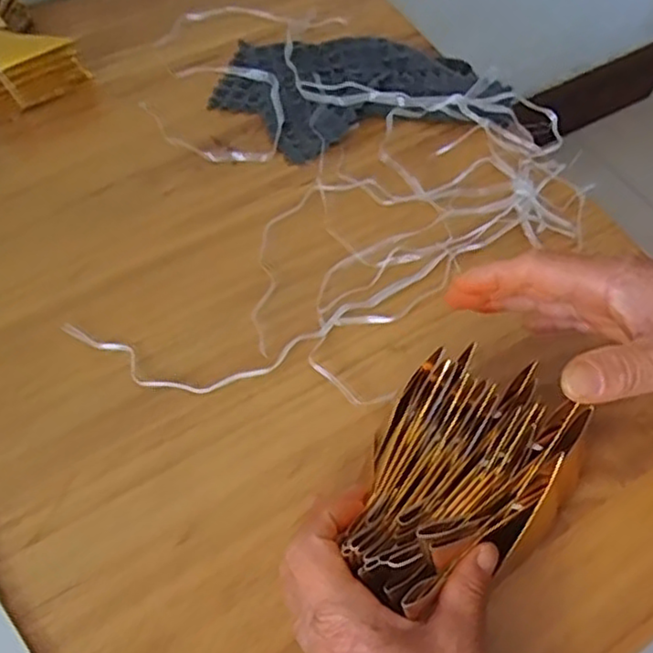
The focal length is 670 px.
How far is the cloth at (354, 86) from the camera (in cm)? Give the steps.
Endpoints: (207, 105), (510, 88)
Real span ≈ 23.4 cm
Span in the image = √((510 − 207)² + (105 − 88)²) = 303 px
Depth = focal length × real span / span in the image = 670 × 23.4 / 303 = 51.7 cm
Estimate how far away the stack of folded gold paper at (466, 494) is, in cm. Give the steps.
Endpoints: (536, 362), (392, 611)
Real span ≈ 13.7 cm
Span in the image = √((536 − 392)² + (611 − 362)²) = 288 px
Depth = focal length × real span / span in the image = 670 × 13.7 / 288 = 31.9 cm
